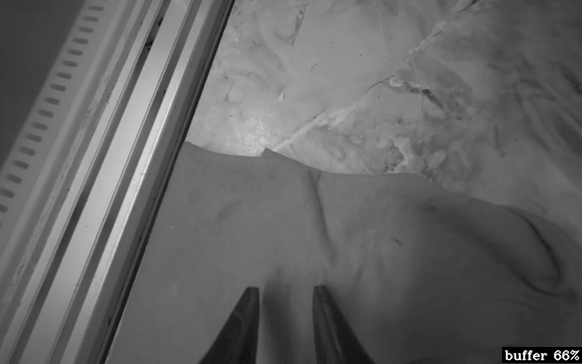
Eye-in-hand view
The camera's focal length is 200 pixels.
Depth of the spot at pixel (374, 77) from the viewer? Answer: 140mm
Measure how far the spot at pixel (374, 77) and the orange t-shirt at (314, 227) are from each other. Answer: 105mm
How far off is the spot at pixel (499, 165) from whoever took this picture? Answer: 119mm
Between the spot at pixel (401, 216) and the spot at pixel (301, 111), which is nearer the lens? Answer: the spot at pixel (401, 216)
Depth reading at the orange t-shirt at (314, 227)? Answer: 108mm
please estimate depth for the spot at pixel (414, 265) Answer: 100mm
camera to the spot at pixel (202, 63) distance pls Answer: 167mm
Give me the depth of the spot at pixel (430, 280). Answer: 98mm
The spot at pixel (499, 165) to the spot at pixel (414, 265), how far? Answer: 80mm
